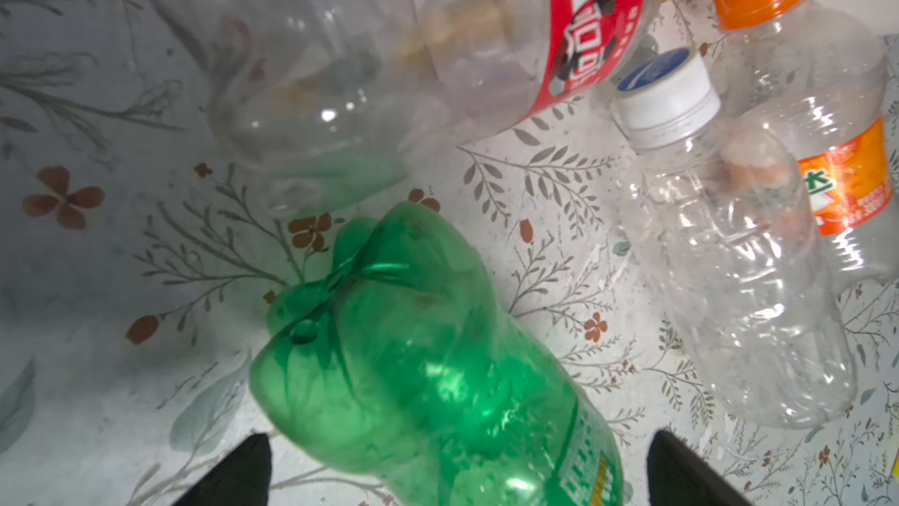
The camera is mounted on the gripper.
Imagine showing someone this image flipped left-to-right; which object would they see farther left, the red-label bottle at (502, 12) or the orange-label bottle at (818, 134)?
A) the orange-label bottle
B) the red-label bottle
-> A)
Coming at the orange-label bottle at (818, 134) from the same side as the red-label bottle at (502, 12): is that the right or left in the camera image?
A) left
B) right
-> A)
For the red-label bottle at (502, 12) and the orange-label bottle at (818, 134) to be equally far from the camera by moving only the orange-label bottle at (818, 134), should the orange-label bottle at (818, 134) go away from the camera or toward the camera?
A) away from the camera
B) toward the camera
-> B)
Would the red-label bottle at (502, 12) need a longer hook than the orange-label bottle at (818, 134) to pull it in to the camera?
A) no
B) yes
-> A)
